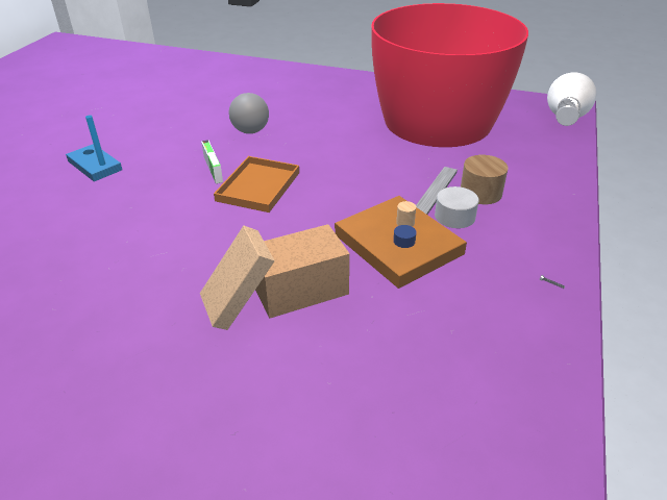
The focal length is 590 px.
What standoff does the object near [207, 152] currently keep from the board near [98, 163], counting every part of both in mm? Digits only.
89
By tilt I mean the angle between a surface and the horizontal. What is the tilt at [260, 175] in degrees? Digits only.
0
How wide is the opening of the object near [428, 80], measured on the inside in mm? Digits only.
169
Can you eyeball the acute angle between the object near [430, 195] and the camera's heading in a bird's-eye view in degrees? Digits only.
28
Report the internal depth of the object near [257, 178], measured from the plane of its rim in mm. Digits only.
8
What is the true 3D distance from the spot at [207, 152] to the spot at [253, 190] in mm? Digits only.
70
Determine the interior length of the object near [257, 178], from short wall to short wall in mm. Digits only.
76
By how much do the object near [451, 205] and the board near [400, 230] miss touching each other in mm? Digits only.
14
